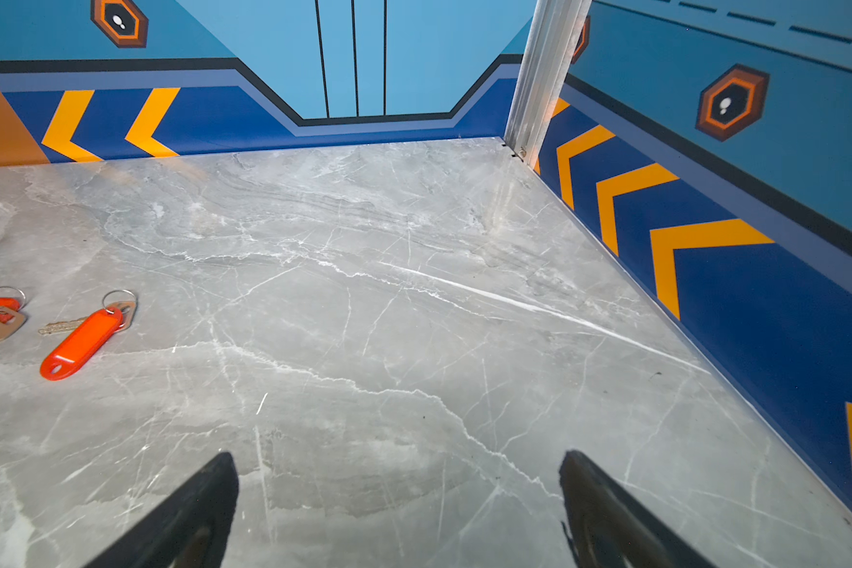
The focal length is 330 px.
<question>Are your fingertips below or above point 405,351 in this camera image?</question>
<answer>Below</answer>
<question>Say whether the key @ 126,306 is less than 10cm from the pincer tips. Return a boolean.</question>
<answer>False</answer>
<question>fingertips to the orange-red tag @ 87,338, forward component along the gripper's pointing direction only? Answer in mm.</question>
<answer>About 106mm</answer>
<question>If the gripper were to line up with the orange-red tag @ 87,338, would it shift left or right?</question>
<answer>Left</answer>
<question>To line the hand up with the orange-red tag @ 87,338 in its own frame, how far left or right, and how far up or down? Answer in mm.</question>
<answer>Left by 190mm, then down by 34mm</answer>
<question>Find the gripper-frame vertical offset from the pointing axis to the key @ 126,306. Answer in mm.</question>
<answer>Down by 29mm</answer>
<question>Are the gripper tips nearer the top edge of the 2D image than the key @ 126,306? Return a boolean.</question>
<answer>False</answer>
